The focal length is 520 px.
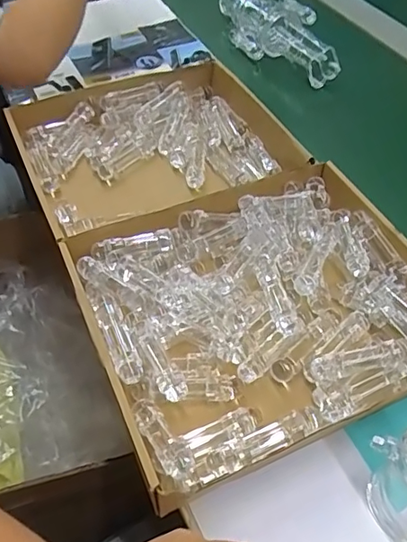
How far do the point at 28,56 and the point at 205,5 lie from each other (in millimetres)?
883

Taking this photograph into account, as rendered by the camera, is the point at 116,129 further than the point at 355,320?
Yes

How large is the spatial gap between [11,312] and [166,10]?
2.039ft

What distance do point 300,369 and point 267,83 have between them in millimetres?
598

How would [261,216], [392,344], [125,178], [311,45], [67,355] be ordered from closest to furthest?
[392,344] < [261,216] < [125,178] < [67,355] < [311,45]

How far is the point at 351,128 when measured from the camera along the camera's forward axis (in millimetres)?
876

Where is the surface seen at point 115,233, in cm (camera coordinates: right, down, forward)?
(-8.9, -3.8, 54.0)

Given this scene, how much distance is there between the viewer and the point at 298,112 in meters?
0.90

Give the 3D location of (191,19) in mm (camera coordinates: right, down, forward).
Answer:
(-31, -704, 1480)

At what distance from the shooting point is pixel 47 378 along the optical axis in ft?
2.27

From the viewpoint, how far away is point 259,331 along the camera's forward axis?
0.49m

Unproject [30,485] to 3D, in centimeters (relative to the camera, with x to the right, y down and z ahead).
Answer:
(-16.8, 20.9, 51.4)

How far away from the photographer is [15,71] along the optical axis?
2.337 ft

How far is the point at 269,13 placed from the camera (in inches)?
34.34

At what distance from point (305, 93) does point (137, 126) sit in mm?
328

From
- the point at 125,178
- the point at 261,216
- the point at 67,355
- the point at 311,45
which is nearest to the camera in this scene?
the point at 261,216

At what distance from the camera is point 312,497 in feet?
1.36

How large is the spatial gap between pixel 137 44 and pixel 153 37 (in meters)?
0.03

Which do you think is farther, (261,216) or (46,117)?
(46,117)

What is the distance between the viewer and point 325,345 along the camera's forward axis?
483mm

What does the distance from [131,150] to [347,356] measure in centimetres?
40.0

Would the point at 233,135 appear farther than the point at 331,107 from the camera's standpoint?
No

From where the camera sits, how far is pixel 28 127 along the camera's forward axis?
2.312 feet
